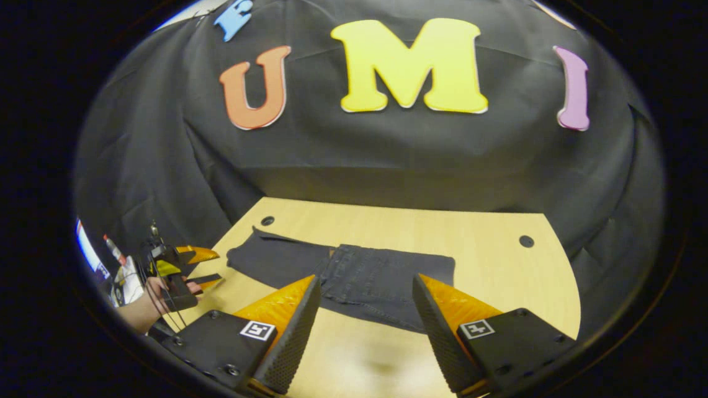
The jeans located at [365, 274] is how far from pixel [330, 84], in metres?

0.531

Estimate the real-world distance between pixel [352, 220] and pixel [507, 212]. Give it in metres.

0.515

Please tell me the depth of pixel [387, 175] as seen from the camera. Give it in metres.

0.550

